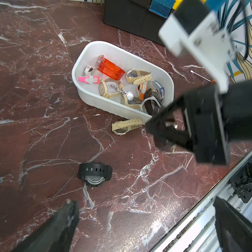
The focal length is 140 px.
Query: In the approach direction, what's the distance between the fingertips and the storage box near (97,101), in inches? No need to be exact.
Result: 10 inches ahead.
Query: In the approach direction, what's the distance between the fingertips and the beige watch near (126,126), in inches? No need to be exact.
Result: 10 inches ahead.
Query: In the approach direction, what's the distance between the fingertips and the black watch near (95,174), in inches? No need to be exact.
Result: 5 inches ahead.
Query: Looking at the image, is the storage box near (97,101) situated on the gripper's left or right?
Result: My answer: left.
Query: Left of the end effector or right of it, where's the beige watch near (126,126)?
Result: Left, as far as I can tell.
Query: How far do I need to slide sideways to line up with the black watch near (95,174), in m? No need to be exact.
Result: Should be 0.09 metres to the left.
